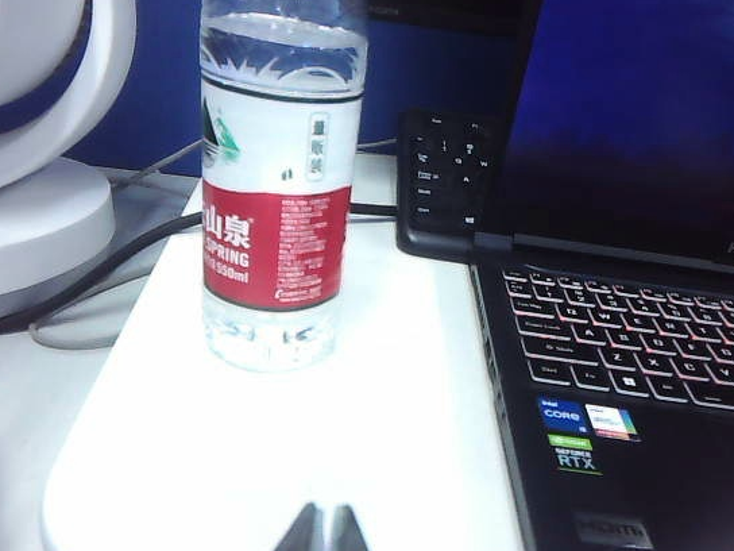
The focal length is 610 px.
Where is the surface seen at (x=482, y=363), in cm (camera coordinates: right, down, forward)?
(5.8, 4.5, 30.7)

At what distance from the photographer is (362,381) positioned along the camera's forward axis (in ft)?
0.936

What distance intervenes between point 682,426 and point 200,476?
0.199 m

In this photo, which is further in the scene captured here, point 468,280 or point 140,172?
point 140,172

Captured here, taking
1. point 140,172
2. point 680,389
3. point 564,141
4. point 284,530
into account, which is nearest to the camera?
point 284,530

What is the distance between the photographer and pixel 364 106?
59.8 cm

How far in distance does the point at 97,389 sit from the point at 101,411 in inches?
0.56

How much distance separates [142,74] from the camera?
0.565 metres

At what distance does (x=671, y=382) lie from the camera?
287mm

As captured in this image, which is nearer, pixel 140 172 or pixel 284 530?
pixel 284 530

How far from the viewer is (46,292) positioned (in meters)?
0.378

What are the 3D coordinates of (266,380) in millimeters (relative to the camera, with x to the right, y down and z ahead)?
(-45, 47, 277)

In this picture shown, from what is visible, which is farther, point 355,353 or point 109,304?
point 109,304

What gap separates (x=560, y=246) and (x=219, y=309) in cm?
22.4

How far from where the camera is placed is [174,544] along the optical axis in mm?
203

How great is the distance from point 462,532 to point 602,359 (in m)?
0.125

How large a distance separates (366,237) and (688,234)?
0.682 ft

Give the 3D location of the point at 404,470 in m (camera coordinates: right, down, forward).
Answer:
(0.014, 0.076, 0.239)

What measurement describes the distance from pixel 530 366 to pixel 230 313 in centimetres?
14.0

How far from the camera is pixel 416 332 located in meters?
0.325

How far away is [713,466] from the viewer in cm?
24.2

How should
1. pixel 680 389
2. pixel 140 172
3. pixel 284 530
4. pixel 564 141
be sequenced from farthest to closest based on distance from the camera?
pixel 140 172, pixel 564 141, pixel 680 389, pixel 284 530

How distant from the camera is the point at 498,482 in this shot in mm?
238
